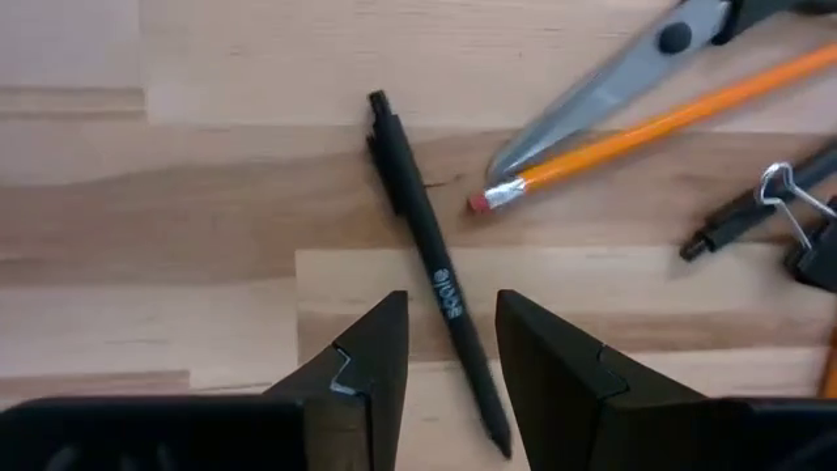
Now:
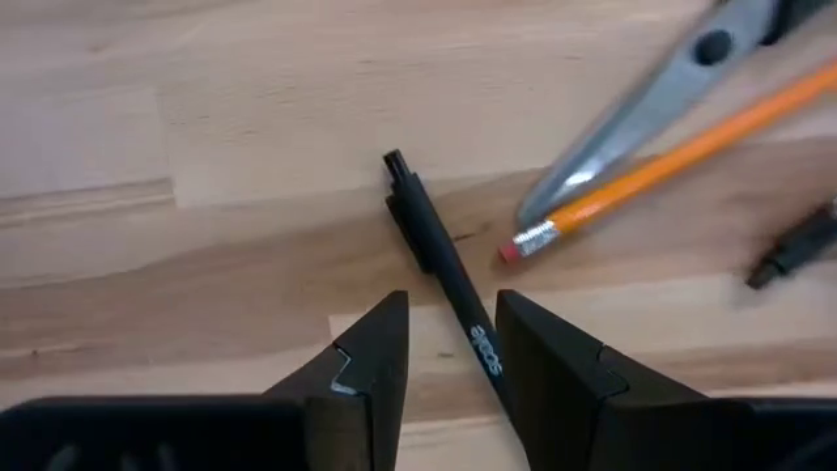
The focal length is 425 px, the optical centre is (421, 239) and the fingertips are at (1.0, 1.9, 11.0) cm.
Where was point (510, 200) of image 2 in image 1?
[482, 155]
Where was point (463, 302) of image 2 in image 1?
[431, 249]
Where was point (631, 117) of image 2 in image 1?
[596, 92]
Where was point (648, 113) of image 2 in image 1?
[611, 91]
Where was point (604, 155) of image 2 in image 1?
[570, 124]
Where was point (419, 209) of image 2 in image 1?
[397, 152]
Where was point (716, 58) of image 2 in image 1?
[676, 48]
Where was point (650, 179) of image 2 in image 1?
[609, 153]
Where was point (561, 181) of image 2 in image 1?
[531, 143]
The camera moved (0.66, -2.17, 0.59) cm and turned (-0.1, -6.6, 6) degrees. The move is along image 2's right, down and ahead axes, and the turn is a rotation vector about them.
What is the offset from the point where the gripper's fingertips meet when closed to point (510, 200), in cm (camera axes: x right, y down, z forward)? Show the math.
Same point in image 1: (482, 155)
Lens distortion: small
With the camera's turn undone = (482, 155) rotated by (0.1, 6.6, -6) degrees = (523, 144)
Parallax in y = 144 - 200 = -56 px
Pixels from centre = 144 - 239 = -95 px
Depth = (focal length · move down - pixels from centre · move ahead) / parallax = (425 · (-2.17) - (-95) · 0.59) / (-56) = (-922.25 - (-56.05)) / (-56) = -866.2 / (-56) = 15.5 cm
Right of the camera = (x - centre x) · depth / focal length = (510 - 421) · 15.5 / 425 = 3.2 cm
Down from the camera = (y - centre y) · depth / focal length = (200 - 239) · 15.5 / 425 = -1.4 cm
From the fingertips = (right, down, depth) - fingertips = (3.2, -1.4, 15.5) - (1.0, 1.9, 11.0) = (2.2, -3.3, 4.5) cm
Would the fingertips close on that exact spot? no
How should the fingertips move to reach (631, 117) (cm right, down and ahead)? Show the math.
Same point in image 1: (596, 92)
Lens distortion: small
With the camera's turn undone = (596, 92) rotated by (0.1, 6.6, -6) degrees = (639, 62)
Parallax in y = 62 - 117 = -55 px
Pixels from centre = 62 - 239 = -177 px
Depth = (focal length · move down - pixels from centre · move ahead) / parallax = (425 · (-2.17) - (-177) · 0.59) / (-55) = (-922.25 - (-104.43)) / (-55) = -817.82 / (-55) = 14.9 cm
Right of the camera = (x - centre x) · depth / focal length = (631 - 421) · 14.9 / 425 = 7.4 cm
Down from the camera = (y - centre y) · depth / focal length = (117 - 239) · 14.9 / 425 = -4.3 cm
From the fingertips = (right, down, depth) - fingertips = (7.4, -4.3, 14.9) - (1.0, 1.9, 11.0) = (6.4, -6.2, 3.9) cm
Would the fingertips close on that exact spot? no
